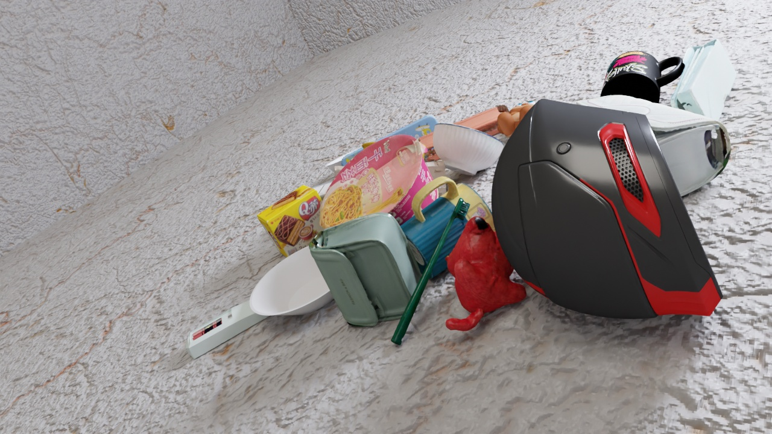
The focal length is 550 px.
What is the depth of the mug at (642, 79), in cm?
84.4
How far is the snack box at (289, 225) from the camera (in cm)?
97.2
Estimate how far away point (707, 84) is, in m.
0.728
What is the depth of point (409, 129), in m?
1.077
